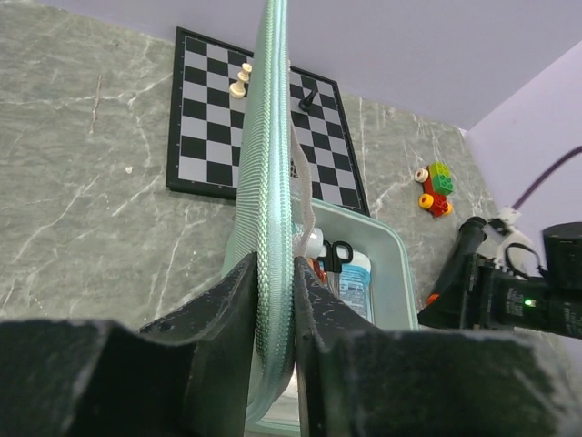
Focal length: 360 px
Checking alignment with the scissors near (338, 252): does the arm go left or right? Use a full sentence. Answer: To reach the scissors near (338, 252), the hand has to go right.
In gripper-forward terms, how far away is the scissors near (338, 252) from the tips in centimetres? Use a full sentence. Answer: The forward distance from the fingertips along the tool axis to the scissors near (338, 252) is 20.5 cm.
